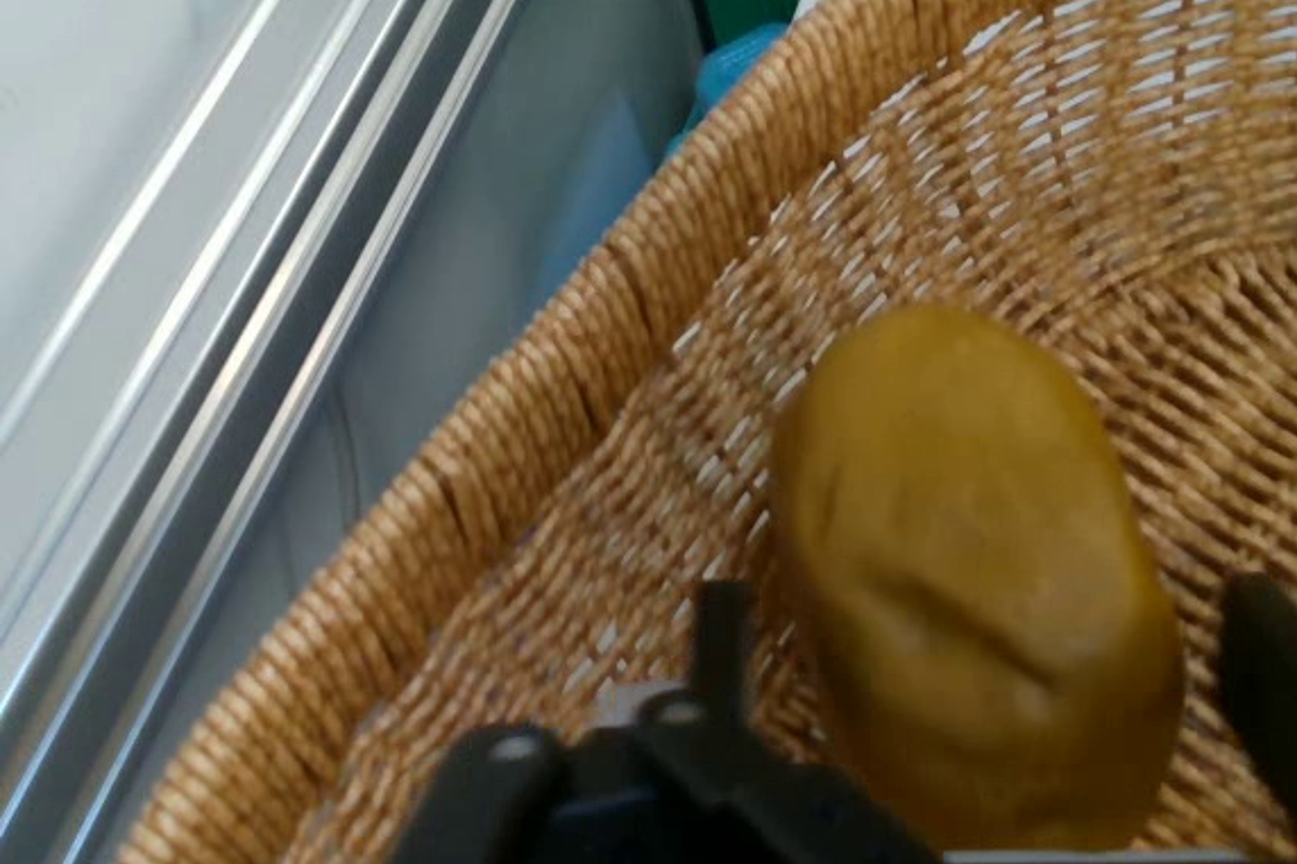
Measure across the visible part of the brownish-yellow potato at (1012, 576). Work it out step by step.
True size ≈ 4.9 cm
Endpoints: (803, 633), (1140, 542)
Size in pixels = √((1140 - 803)² + (633 - 542)²) = 349 px
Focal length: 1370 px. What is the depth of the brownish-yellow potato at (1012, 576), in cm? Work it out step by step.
Depth = focal length × true size / size in pixels = 1370 × 4.9 / 349 = 19.2 cm
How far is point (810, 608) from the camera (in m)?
0.20
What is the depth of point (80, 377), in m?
0.37
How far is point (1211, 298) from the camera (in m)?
0.26
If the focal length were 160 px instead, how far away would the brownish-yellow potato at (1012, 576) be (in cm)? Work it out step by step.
Depth = focal length × true size / size in pixels = 160 × 4.9 / 349 = 2.2 cm
